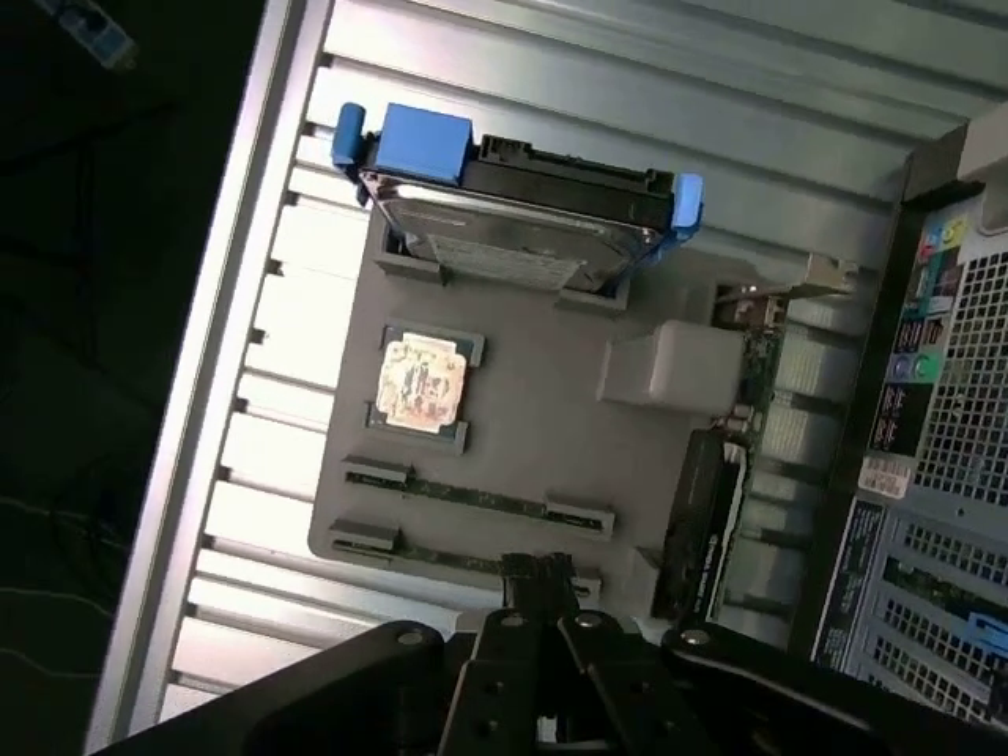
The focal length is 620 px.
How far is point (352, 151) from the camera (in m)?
0.184
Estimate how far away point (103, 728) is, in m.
0.345
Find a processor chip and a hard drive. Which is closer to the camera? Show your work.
Processor chip: pixel (421, 378), depth: about 32.5 cm
Hard drive: pixel (506, 211), depth: about 19.7 cm
Depths: 19.7 < 32.5
Closer to the camera: hard drive
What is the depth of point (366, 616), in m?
0.350
